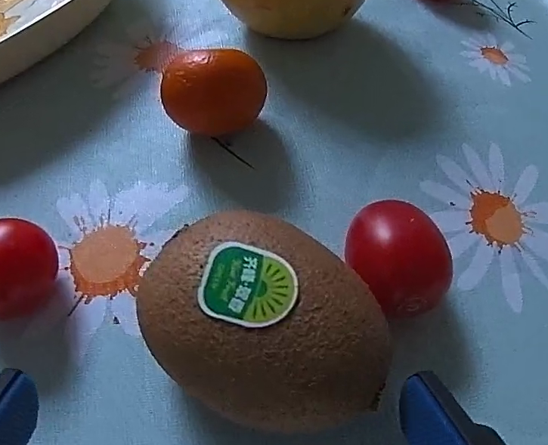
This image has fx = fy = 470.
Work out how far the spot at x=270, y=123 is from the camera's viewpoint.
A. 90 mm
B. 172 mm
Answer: B
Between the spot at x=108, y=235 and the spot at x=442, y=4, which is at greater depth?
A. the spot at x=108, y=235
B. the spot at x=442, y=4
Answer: B
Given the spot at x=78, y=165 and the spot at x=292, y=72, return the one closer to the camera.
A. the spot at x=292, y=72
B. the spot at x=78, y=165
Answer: B
